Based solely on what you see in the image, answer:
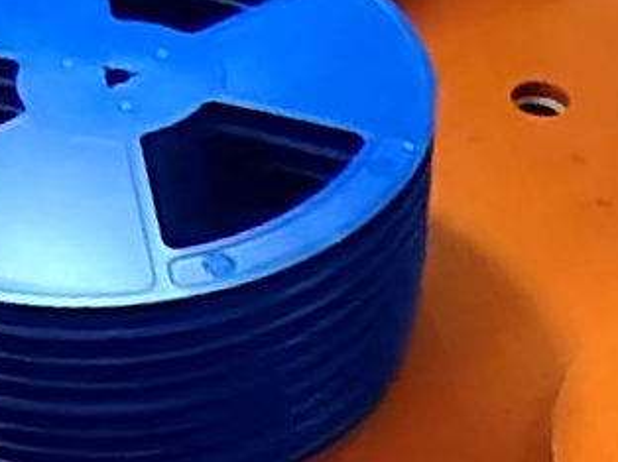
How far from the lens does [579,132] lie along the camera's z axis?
1.01 m

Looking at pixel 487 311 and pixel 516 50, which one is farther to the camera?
pixel 516 50

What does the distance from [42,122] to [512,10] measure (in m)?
0.53

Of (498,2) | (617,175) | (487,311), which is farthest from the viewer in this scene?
(498,2)

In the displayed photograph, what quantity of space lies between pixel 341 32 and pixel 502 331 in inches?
10.03

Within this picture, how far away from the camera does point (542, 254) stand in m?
0.91

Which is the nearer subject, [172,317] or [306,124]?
[172,317]

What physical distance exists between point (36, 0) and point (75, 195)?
0.17 meters

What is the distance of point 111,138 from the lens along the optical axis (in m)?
0.68

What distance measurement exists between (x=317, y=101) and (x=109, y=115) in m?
0.10

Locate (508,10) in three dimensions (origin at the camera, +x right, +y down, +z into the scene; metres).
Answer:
(0.162, -0.179, 1.106)

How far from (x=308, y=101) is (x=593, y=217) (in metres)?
0.32

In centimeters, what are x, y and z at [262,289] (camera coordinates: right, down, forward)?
(-2.0, 2.6, 61.5)

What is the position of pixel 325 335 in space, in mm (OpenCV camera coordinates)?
(8, 51, 672)

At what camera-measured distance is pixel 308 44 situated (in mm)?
731

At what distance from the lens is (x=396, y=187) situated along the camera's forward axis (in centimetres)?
65.0

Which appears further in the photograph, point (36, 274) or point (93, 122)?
point (93, 122)

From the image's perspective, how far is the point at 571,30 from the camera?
109.7cm

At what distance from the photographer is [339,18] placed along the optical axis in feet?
2.45

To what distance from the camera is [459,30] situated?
1.09 meters

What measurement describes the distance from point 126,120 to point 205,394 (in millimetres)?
145

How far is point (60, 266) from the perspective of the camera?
2.031ft

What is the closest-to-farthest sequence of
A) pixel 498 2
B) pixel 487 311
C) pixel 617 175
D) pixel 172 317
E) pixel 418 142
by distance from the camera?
pixel 172 317
pixel 418 142
pixel 487 311
pixel 617 175
pixel 498 2
